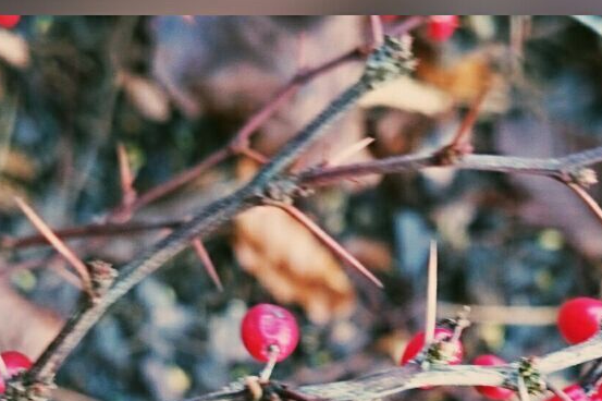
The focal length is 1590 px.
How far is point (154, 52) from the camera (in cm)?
19.7
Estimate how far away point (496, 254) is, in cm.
21.1
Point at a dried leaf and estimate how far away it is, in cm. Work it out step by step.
Location: (293, 264)
Edge pixels: (238, 218), (349, 313)
Size in pixels = √((349 − 238)² + (313 − 218)²) = 146 px
Physical size ≈ 1.9 cm
Depth = focal length × physical size / size in pixels = 1590 × 1.9 / 146 = 20.7 cm
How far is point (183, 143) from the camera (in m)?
0.205
